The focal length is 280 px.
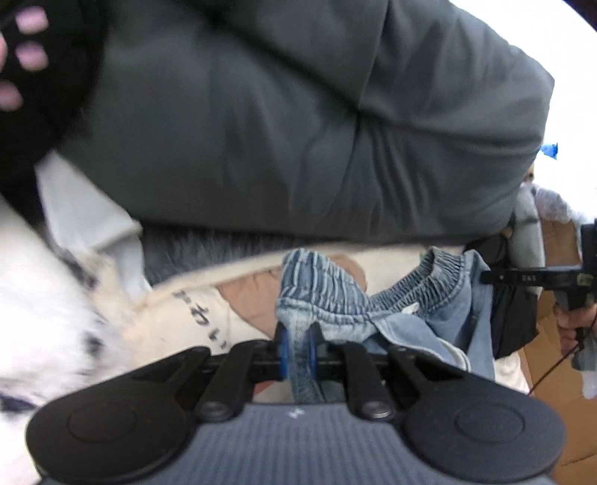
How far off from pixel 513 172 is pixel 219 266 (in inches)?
20.29

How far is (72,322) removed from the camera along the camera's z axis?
0.392 ft

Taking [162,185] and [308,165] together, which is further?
[308,165]

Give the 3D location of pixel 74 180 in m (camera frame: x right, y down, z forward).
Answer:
(-0.184, -0.069, 0.170)

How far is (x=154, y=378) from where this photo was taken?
72 mm

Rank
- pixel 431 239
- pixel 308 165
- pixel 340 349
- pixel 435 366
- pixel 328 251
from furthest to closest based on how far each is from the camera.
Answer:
pixel 431 239
pixel 328 251
pixel 308 165
pixel 340 349
pixel 435 366

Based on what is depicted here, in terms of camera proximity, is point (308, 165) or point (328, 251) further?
point (328, 251)

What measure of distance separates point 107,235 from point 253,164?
0.489 feet

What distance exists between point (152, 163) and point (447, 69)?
32.2 cm

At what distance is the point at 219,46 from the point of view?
0.17 m

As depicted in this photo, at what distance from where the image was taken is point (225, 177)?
0.795 feet

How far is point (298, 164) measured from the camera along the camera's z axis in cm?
25.9

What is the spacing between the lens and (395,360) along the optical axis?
8.3 cm

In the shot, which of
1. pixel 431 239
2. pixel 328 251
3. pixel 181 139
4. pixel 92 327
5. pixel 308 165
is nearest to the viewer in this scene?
pixel 92 327

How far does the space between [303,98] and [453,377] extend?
24.3cm

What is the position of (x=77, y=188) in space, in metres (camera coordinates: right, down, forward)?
(-0.182, -0.062, 0.173)

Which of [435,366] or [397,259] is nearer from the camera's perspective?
[435,366]

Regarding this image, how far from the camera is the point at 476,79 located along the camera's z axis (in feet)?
0.78

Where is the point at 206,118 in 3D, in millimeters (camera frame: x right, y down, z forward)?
(-72, -117, 195)

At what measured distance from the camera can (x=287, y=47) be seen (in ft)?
0.59

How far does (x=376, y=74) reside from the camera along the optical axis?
0.720 feet

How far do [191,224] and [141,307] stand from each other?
10.9cm

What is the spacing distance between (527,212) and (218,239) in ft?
1.94
